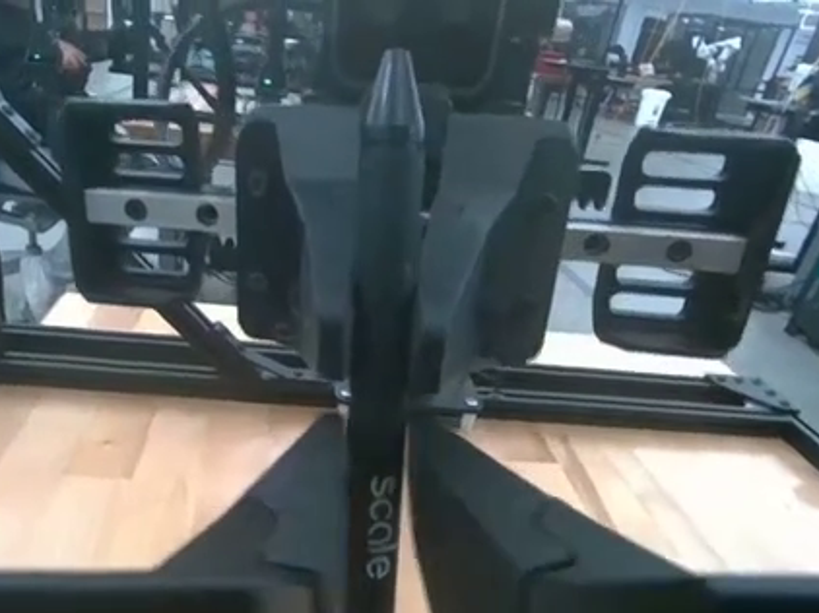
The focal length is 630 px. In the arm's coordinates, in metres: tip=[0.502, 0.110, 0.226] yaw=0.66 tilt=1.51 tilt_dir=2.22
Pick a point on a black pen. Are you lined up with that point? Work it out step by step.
Black pen: at (369, 350)
Going straight down, the gripper lands at: (384, 455)
Offset right in the picture ~ -0.006 m
Offset up in the picture ~ -0.006 m (measured in the arm's xy plane; from this camera angle, the point appears above the landing spot)
Picture right, in the arm's axes = (cos(yaw), sin(yaw)) = (cos(0.66), sin(0.66)) = (0.790, 0.613)
Picture up, in the arm's axes = (-sin(yaw), cos(yaw)) = (-0.613, 0.790)
Move = offset right * picture right + offset up * picture up = -0.006 * (0.790, 0.613) + (-0.006) * (-0.613, 0.790) = (-0.001, -0.008) m
Goal = tip + move = (0.502, 0.110) + (-0.001, -0.008) = (0.501, 0.102) m
Distance to move = sqrt((-0.001)**2 + (-0.008)**2) = 0.008 m
Lined up (within 0.02 m)? 0.008 < 0.02, so yes
